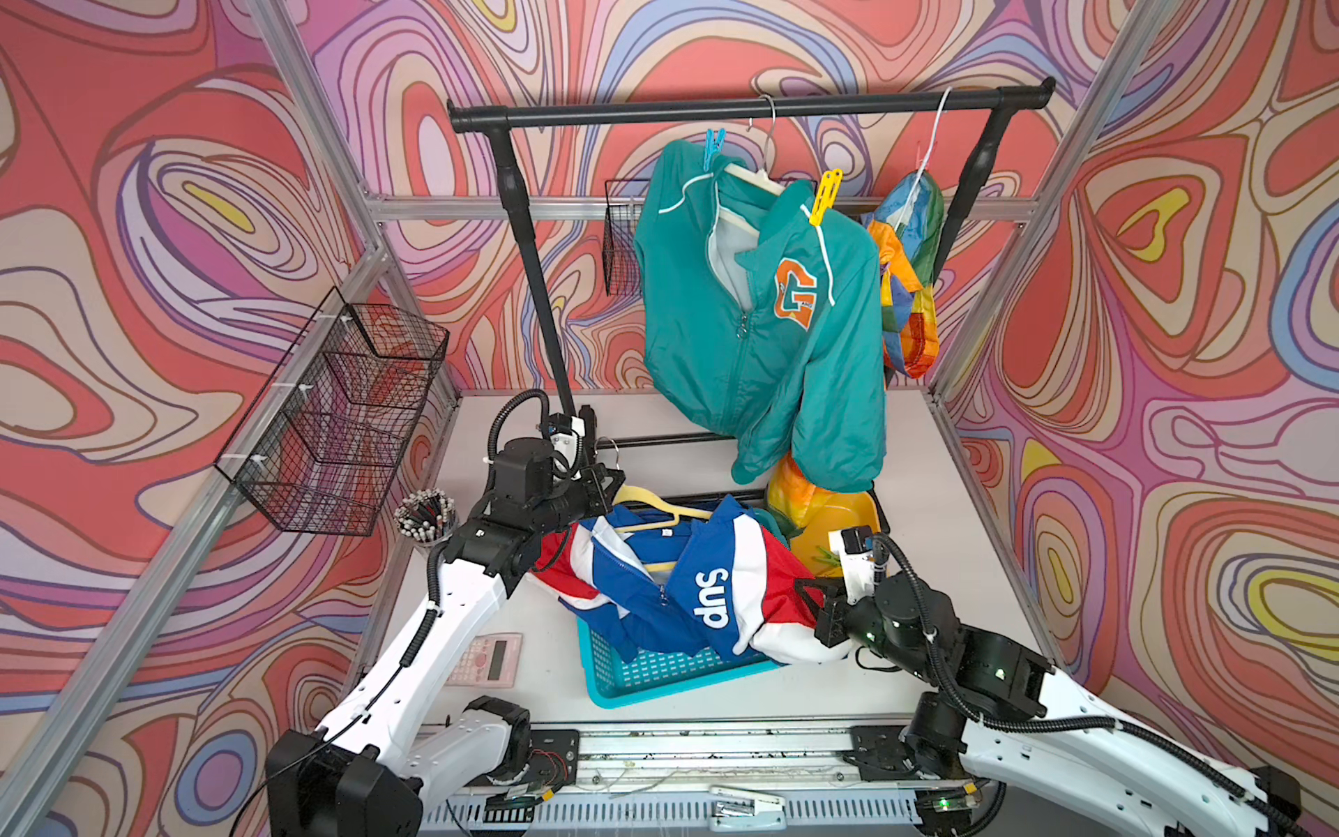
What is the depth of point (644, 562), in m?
0.775
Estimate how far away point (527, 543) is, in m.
0.556
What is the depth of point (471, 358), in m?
1.188
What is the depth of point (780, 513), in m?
0.884
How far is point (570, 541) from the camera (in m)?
0.789
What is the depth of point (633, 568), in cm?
75.0
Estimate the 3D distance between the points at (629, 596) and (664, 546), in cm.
9.0
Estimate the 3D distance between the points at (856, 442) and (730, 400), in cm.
22.5
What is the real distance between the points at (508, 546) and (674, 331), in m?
0.413
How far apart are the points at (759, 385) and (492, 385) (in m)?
0.734
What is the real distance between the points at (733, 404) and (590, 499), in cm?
30.6
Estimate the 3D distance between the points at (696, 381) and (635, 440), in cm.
31.0
